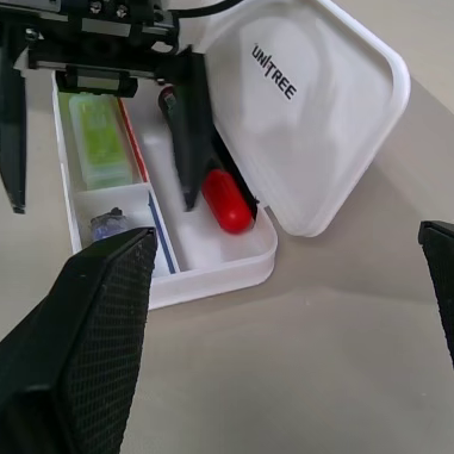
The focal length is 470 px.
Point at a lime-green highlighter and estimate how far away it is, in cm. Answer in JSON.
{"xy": [106, 168], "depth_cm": 23.6}
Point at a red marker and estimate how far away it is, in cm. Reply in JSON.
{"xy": [230, 210], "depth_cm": 22.6}
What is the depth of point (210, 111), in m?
0.229
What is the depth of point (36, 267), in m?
0.217
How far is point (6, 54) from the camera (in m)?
0.173
